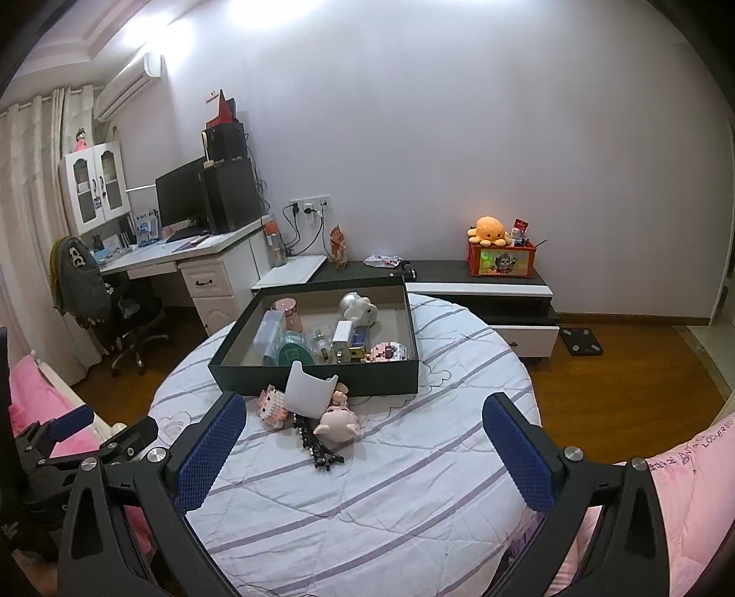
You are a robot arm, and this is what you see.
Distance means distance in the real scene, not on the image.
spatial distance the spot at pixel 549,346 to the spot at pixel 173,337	2.5 meters
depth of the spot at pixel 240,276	1.3 meters
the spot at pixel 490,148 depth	1.1 meters
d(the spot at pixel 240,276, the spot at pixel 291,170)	0.7 meters
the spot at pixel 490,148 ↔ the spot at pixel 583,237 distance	0.7 meters
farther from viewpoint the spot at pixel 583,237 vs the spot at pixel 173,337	the spot at pixel 173,337
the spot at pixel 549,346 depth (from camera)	1.2 meters
